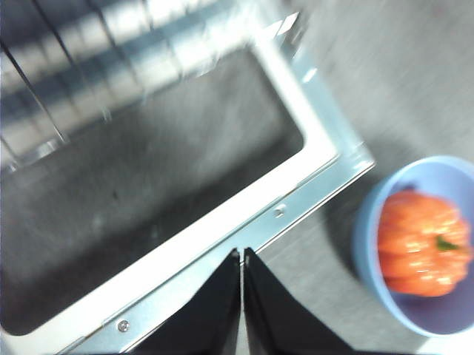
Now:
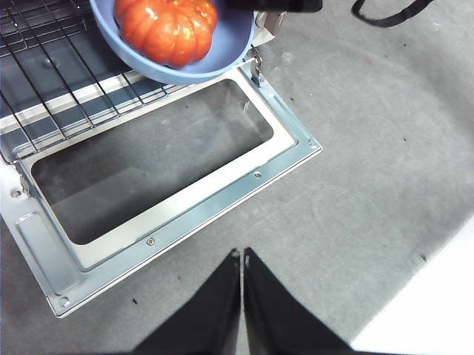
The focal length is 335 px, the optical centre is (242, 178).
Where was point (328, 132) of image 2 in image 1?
[373, 123]
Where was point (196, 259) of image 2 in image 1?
hidden
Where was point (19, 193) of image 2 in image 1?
out of view
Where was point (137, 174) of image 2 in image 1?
[104, 195]
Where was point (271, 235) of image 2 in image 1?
[287, 275]
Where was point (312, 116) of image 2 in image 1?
[354, 97]
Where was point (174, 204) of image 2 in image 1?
[158, 263]
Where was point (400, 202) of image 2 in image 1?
hidden
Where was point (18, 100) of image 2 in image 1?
out of view
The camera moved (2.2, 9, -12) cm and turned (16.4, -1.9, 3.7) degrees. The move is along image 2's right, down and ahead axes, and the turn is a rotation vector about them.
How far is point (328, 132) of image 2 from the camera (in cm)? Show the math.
Match in image 1: (373, 123)
Lens distortion: small
With the camera's turn undone = (373, 123) rotated by (-16.4, 1.9, -3.7) degrees = (384, 211)
Disparity in y = 211 - 132 = 79 px
Pixels from centre = 211 - 178 = 33 px
Depth = (focal length × move down - pixels from centre × move ahead) / disparity = (335 × 9 - 33 × (-12)) / 79 = (3015 - (-396)) / 79 = 3411 / 79 = 43.2 cm
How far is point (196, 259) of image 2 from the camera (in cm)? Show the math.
Match in image 1: hidden, so can't triangulate
Depth by eye ≈ 33.2 cm
